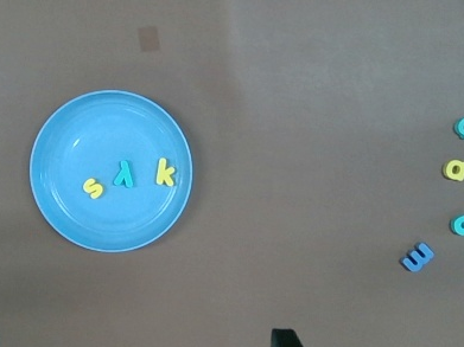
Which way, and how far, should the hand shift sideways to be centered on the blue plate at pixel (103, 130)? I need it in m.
left 0.068

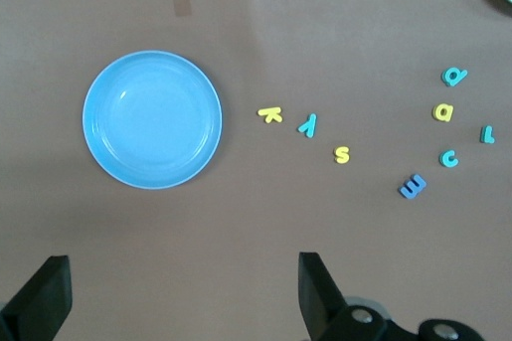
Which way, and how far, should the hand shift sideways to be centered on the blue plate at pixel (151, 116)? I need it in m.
left 0.077

